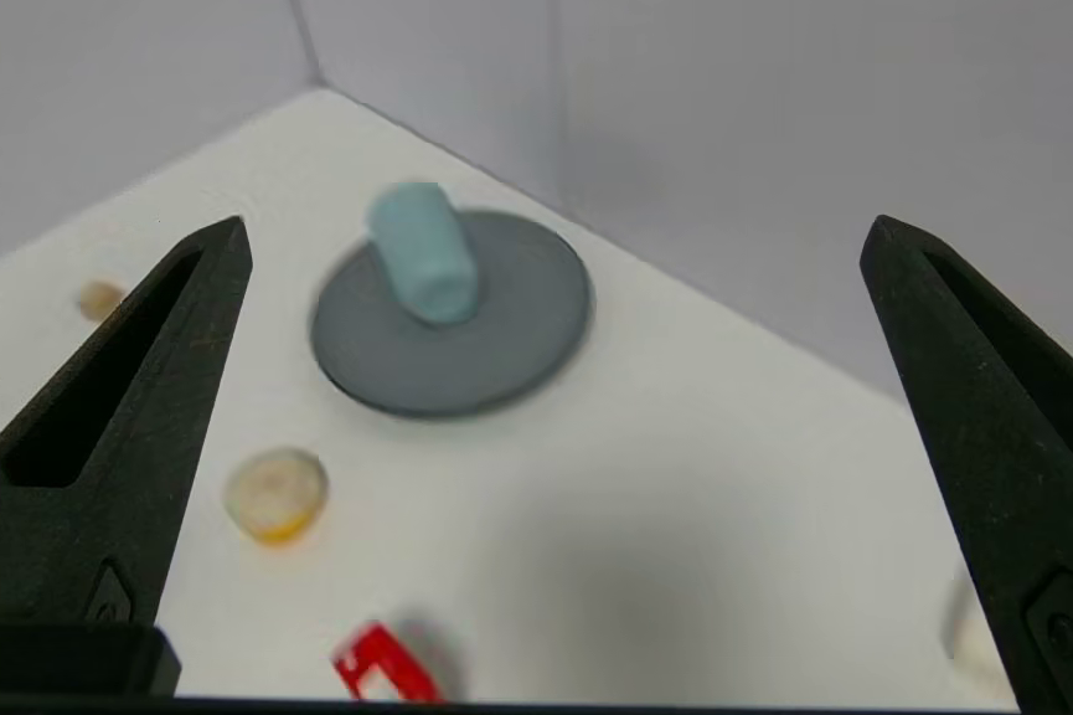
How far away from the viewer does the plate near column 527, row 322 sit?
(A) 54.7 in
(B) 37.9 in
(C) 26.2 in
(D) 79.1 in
C
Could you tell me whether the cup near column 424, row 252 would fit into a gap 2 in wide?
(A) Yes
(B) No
B
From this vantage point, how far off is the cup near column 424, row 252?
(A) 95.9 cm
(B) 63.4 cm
B
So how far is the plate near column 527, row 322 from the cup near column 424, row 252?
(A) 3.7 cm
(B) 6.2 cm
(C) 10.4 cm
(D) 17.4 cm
C
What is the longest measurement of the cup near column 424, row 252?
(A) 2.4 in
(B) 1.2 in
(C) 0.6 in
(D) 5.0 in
D
